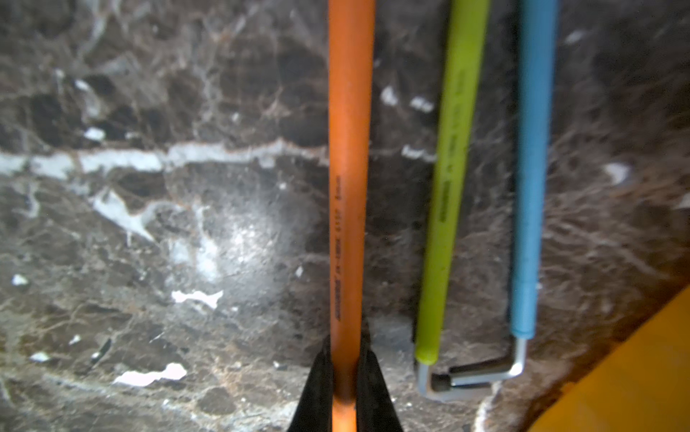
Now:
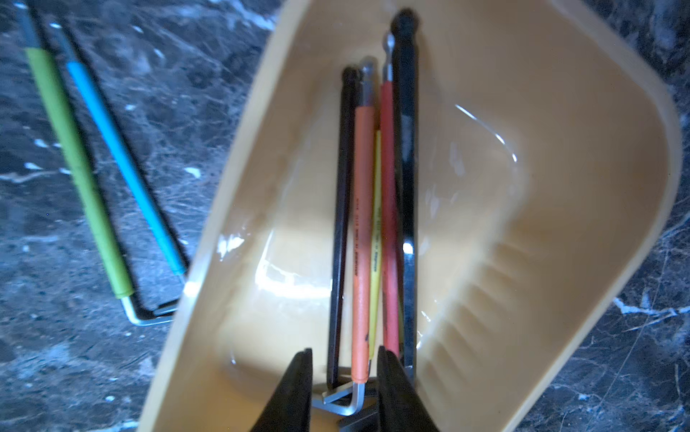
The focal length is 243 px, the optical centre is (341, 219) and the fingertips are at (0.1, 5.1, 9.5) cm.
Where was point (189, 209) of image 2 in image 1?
[574, 235]
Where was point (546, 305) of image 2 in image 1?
out of view
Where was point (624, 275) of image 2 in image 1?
out of view
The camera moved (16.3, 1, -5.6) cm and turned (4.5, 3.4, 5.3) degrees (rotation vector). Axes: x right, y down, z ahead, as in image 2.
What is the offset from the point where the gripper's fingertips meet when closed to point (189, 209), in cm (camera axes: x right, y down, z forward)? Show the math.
In image 1: (574, 235)
Lens distortion: small
Without the rotation = (574, 235) rotated by (-4.5, -3.4, -5.3) degrees = (550, 233)
Shift in x = 550 - 189 = 361 px
Pixels from centre = 550 - 341 = 209 px
Depth = (focal length * move right - pixels from centre * move ahead) / shift = (243 * 16.3 - 209 * (-5.6)) / 361 = (3960.9 - (-1170.4)) / 361 = 5131.3 / 361 = 14.2 cm
Right of the camera = (x - centre x) * depth / focal length = (189 - 341) * 14.2 / 243 = -8.9 cm
Down from the camera = (y - centre y) * depth / focal length = (209 - 219) * 14.2 / 243 = -0.6 cm
From the fingertips = (right, down, depth) - fingertips = (-8.9, -0.6, 14.2) - (0.1, 5.1, 9.5) = (-9.0, -5.7, 4.7) cm
Between the fingers? no
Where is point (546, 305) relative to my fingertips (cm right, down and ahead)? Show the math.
In image 1: out of view, so can't triangulate
Estimated depth ≈ 12.4 cm
Right of the camera ≈ 10.5 cm
Down from the camera ≈ 4.1 cm
From the fingertips = (right, down, depth) - fingertips = (10.5, 4.1, 12.4) - (0.1, 5.1, 9.5) = (10.4, -1.0, 2.9) cm
Between the fingers? no
